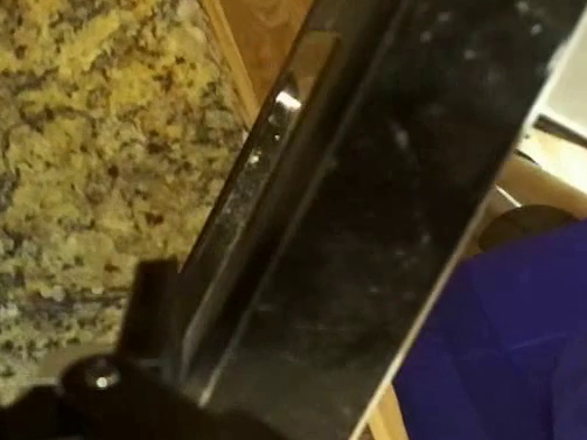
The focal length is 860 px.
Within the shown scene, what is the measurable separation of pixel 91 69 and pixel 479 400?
0.29m

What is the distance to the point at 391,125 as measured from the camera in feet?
0.48

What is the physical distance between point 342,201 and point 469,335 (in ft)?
1.48

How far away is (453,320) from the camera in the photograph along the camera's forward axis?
602 millimetres

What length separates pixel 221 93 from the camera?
1.407ft

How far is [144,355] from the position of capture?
0.12 metres

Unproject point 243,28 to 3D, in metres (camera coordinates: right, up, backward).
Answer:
(-0.074, 0.281, -1.249)

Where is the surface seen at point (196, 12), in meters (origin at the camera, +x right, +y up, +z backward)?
(-0.048, 0.103, -0.422)

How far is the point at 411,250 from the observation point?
15.3 cm

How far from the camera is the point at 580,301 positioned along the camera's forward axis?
56.0 cm

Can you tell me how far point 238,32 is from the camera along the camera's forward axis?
124.9 cm

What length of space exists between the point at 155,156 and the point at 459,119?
305 millimetres

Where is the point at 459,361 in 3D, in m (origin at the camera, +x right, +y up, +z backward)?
(0.107, -0.091, -0.561)

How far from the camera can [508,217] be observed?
771 mm

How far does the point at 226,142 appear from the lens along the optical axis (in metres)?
0.43
